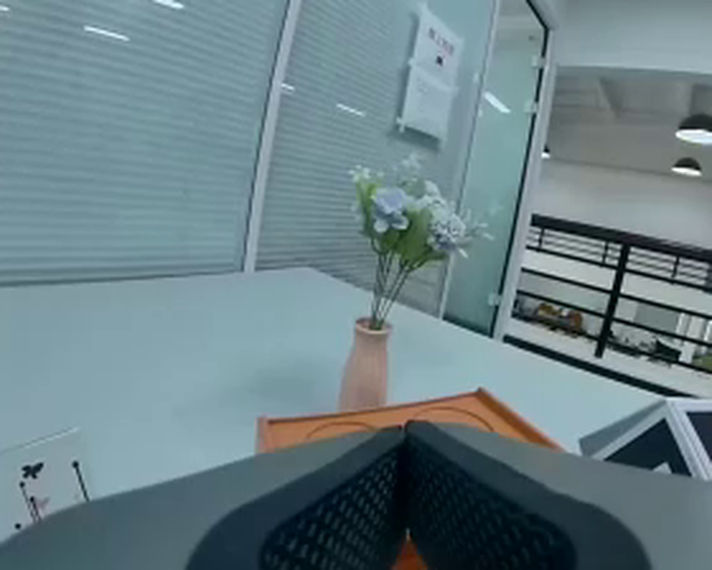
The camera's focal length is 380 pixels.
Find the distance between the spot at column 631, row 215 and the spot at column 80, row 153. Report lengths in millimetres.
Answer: 5139 mm.
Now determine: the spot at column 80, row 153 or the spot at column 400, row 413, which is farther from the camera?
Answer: The spot at column 80, row 153.
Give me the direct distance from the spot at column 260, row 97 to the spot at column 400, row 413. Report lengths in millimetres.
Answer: 845 mm.
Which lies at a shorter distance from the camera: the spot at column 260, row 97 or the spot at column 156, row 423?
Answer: The spot at column 156, row 423.
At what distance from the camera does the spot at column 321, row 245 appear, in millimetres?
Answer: 1202 mm.
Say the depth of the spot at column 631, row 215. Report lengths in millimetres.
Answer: 3923 mm.
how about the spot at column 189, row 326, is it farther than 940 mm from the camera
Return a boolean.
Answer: False
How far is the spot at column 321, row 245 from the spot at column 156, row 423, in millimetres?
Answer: 847 mm.
